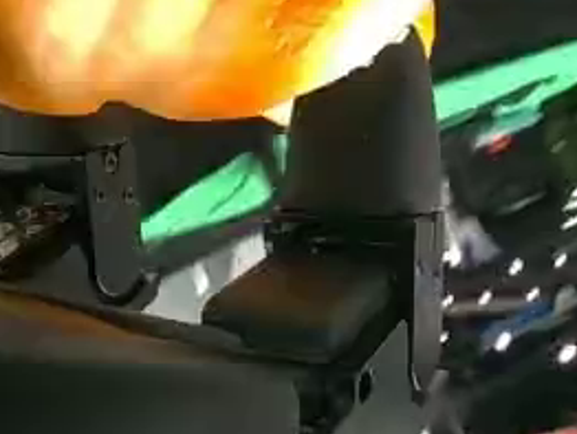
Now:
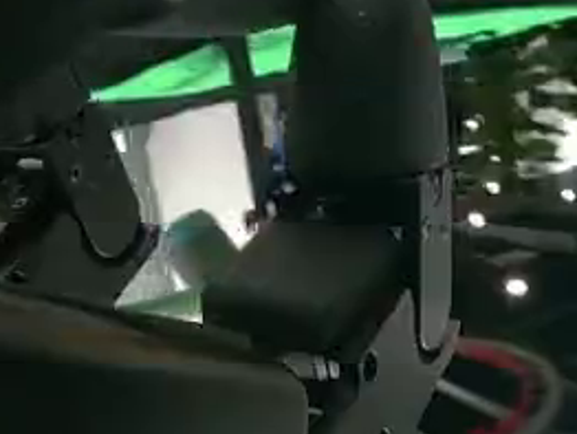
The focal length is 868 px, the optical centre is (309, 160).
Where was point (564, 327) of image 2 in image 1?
out of view
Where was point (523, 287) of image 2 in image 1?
out of view
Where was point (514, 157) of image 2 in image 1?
out of view
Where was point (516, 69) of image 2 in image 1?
out of view
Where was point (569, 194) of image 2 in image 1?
out of view
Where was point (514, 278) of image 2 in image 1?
out of view
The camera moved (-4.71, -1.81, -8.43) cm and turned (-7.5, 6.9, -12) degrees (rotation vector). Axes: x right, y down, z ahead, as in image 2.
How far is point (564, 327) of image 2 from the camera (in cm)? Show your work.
Match in image 1: out of view, so can't triangulate
Depth ≈ 426.0 cm
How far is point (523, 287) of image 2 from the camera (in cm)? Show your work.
Match in image 1: out of view, so can't triangulate
Depth ≈ 449.3 cm
